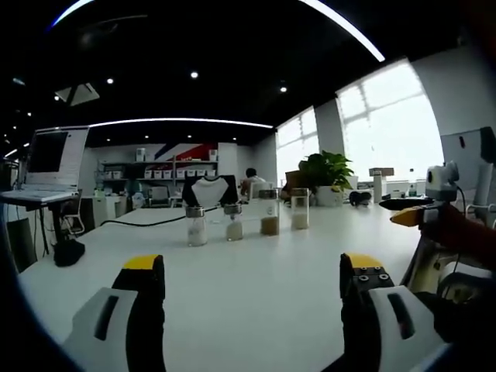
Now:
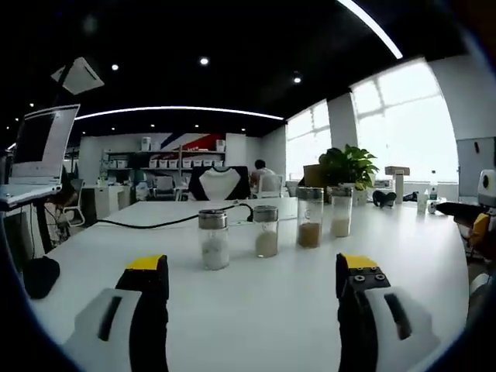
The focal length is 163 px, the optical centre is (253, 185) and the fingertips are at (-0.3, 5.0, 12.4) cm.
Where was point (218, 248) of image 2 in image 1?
[198, 230]
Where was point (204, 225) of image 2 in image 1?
[189, 215]
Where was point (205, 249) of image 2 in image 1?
[190, 232]
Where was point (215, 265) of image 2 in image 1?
[197, 242]
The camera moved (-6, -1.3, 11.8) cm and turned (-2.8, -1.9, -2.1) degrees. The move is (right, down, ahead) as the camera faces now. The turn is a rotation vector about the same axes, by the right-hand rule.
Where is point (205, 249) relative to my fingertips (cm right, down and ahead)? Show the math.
Match in image 1: (190, 232)
Lens distortion: small
Corrected for the turn = (190, 232) rotated by (2.8, 1.9, 2.1) degrees = (195, 221)
Disparity in y = 221 − 249 = -28 px
Pixels from centre = 221 − 185 = 36 px
Depth = (focal length × move down − pixels from centre × move ahead) ÷ disparity = (163 × (-1.3) − 36 × 11.8) ÷ (-28) = (-211.9 − 424.8) ÷ (-28) = -636.7 ÷ (-28) = 22.7 cm
Right of the camera ≈ -7.3 cm
Down from the camera ≈ 9.9 cm
From the fingertips = (right, down, depth) − fingertips = (-7.3, 9.9, 22.7) − (-0.3, 5.0, 12.4) = (-7.0, 4.9, 10.3) cm
Would closing now pinch that exact spot? no
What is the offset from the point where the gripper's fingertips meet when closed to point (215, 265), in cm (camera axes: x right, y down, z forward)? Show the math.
Match in image 1: (197, 242)
Lens distortion: small
Corrected for the turn = (197, 242) rotated by (2.8, 1.9, 2.1) degrees = (202, 231)
Disparity in y = 231 − 265 = -34 px
Pixels from centre = 231 − 185 = 46 px
Depth = (focal length × move down − pixels from centre × move ahead) ÷ disparity = (163 × (-1.3) − 46 × 11.8) ÷ (-34) = (-211.9 − 542.8) ÷ (-34) = -754.7 ÷ (-34) = 22.2 cm
Right of the camera ≈ -5.7 cm
Down from the camera ≈ 12.2 cm
From the fingertips = (right, down, depth) − fingertips = (-5.7, 12.2, 22.2) − (-0.3, 5.0, 12.4) = (-5.4, 7.2, 9.8) cm
Would closing now pinch that exact spot? no
